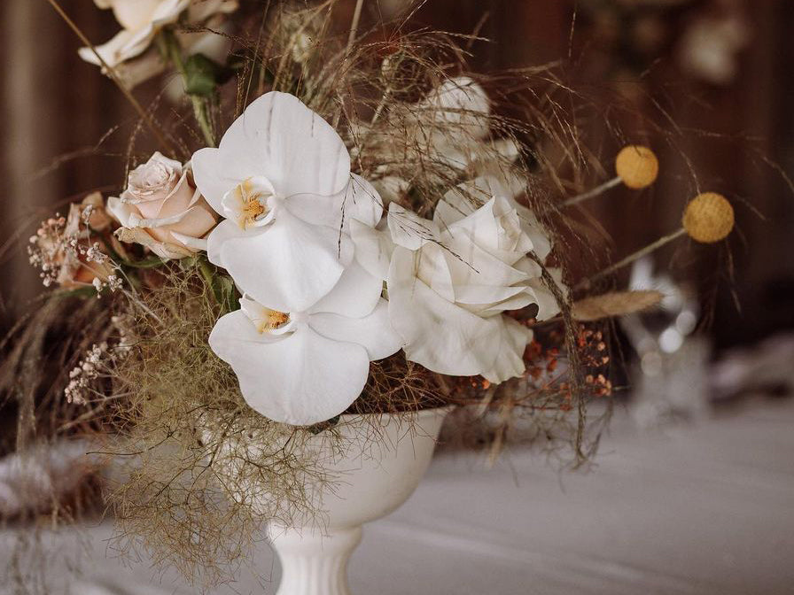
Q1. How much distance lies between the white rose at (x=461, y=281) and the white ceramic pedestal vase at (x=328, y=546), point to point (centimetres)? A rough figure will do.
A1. 19 centimetres.

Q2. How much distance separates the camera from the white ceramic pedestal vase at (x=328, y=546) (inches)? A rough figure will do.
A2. 38 inches.

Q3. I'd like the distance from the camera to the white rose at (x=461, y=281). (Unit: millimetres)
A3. 863 millimetres.

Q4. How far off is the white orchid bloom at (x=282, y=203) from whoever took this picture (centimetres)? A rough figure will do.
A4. 86 centimetres.

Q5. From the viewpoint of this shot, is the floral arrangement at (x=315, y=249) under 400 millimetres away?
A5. No.

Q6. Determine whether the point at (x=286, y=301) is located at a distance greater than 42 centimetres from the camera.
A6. Yes.

